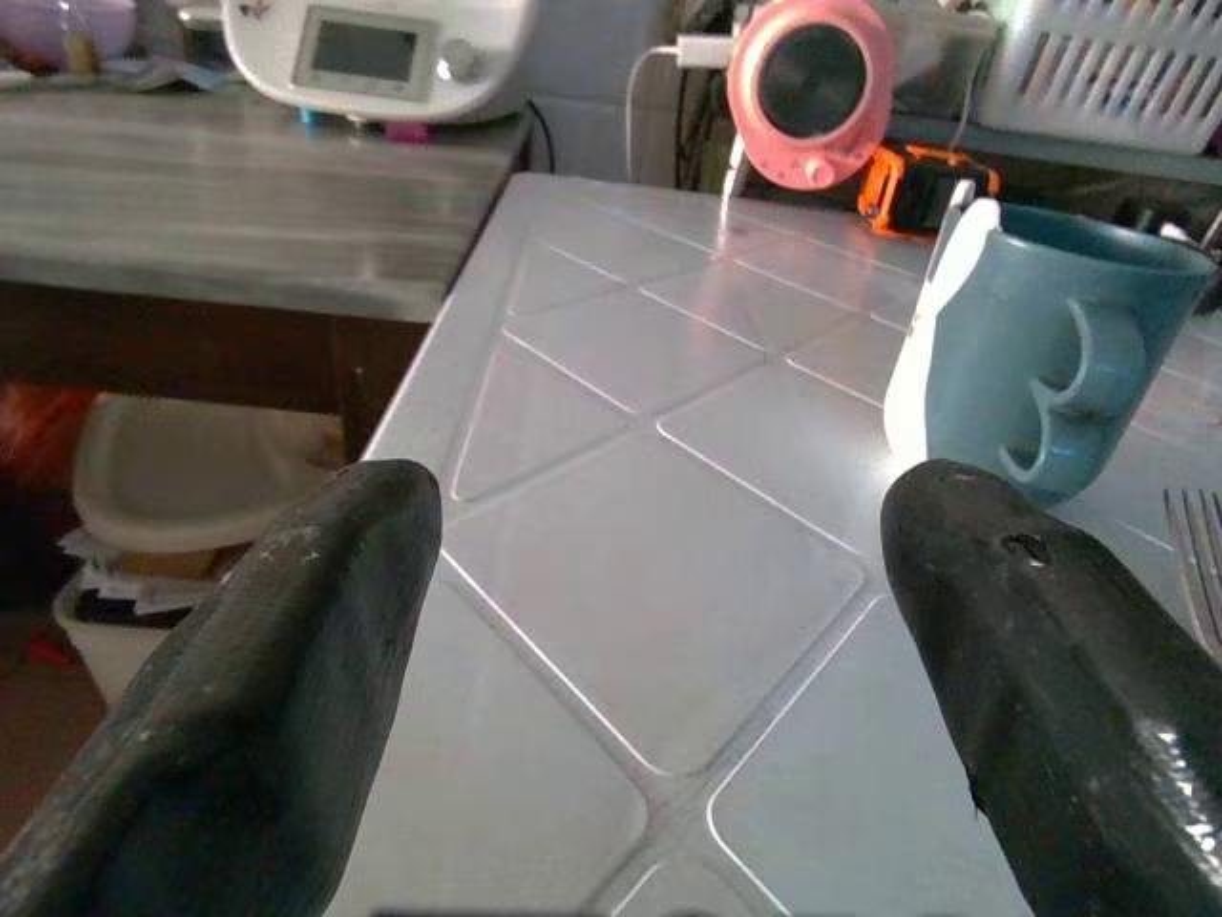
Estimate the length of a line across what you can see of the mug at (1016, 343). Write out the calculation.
Actual span: about 7.4 cm
Edge pixels: (915, 310), (1148, 388)
Apparent span = sqrt((1148 - 915)^2 + (388 - 310)^2) = 246 px
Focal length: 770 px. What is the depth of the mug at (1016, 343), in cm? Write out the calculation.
Depth = focal length * actual span / apparent span = 770 * 7.4 / 246 = 23.2 cm
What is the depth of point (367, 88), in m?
0.682
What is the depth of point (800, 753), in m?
0.167
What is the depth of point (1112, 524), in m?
0.270
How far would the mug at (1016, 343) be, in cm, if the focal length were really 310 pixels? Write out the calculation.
Depth = focal length * actual span / apparent span = 310 * 7.4 / 246 = 9.3 cm
